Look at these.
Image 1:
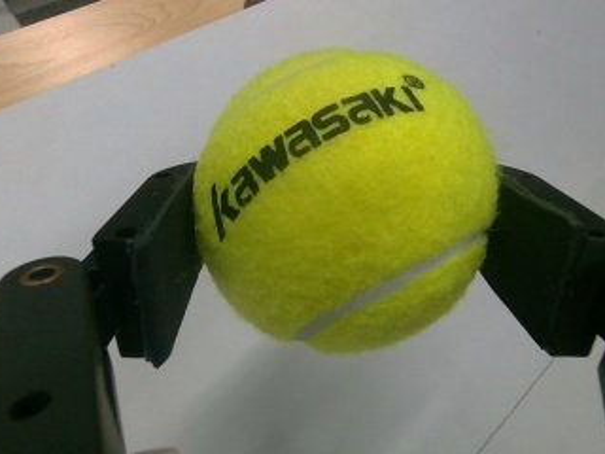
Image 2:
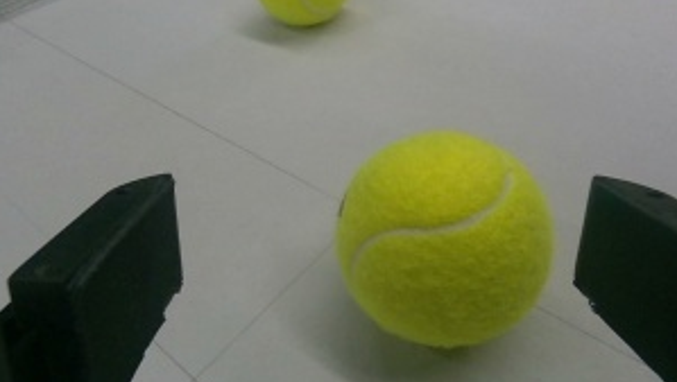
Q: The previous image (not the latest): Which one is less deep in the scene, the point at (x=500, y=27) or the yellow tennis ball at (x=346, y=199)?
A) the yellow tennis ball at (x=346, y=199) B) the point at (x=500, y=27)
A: A
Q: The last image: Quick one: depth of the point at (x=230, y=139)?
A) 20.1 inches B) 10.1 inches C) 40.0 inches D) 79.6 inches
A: B
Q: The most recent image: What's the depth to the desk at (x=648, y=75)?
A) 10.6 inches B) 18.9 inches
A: A
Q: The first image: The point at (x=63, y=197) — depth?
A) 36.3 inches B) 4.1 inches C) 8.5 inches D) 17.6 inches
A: C
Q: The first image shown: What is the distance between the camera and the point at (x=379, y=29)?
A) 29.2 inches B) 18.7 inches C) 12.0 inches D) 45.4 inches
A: C
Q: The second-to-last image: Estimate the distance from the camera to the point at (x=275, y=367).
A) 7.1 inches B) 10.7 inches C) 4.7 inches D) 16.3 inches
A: A
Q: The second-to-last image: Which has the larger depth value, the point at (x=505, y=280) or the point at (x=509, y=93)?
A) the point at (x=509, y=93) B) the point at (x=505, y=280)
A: A
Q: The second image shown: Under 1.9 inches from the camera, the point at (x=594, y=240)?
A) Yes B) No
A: B
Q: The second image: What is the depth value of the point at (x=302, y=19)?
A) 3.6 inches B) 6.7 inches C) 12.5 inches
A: C
